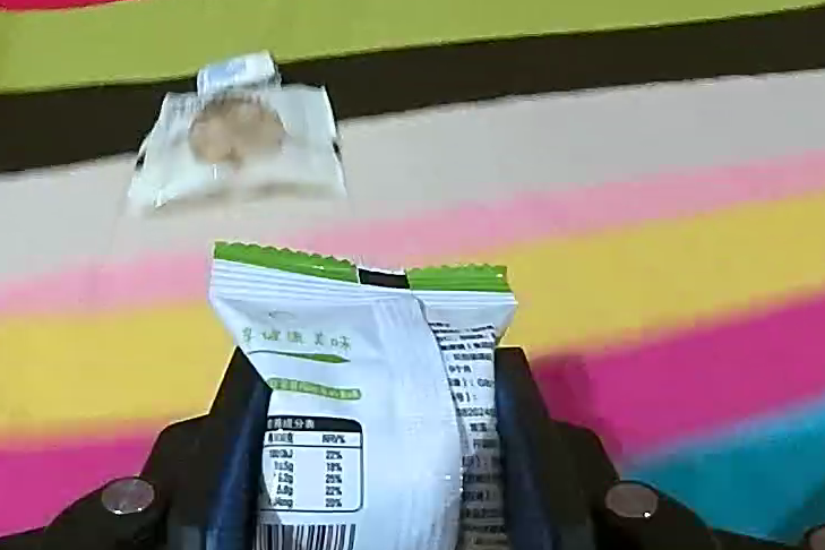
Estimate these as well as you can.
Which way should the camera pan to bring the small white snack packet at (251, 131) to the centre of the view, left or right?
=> Left.
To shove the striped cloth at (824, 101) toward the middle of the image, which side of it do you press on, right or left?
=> Right.
